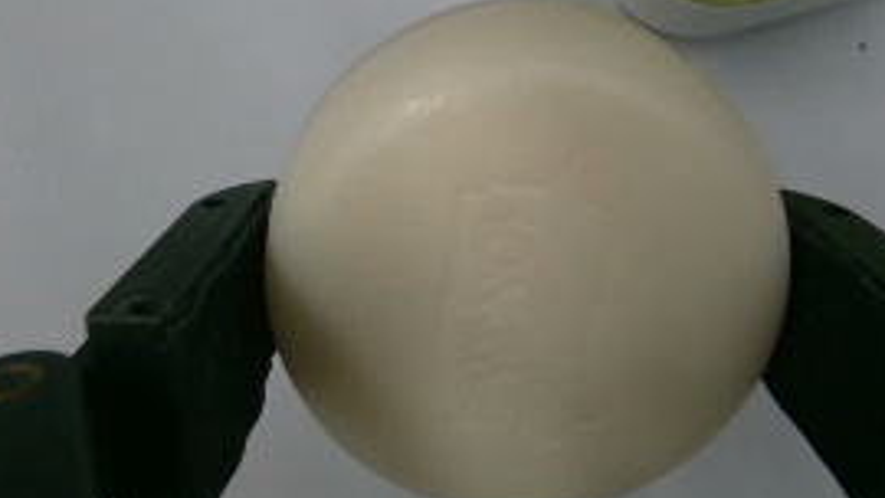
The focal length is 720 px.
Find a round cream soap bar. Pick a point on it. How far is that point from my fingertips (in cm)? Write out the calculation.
Where the fingertips would meet: at (497, 214), depth ≈ 11.2 cm
Round cream soap bar: at (526, 270), depth ≈ 7.5 cm
Ahead = object depth − fingertip depth = 7.5 − 11.2 = -3.7 cm
Right of the fingertips ≈ 0.0 cm
Down from the fingertips ≈ 0.4 cm
Total distance = √(ahead² + right² + down²) = √((-3.7)² + 0.0² + 0.4²) = 3.7 cm
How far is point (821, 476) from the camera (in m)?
0.150
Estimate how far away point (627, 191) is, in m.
0.073
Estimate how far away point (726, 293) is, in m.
0.077
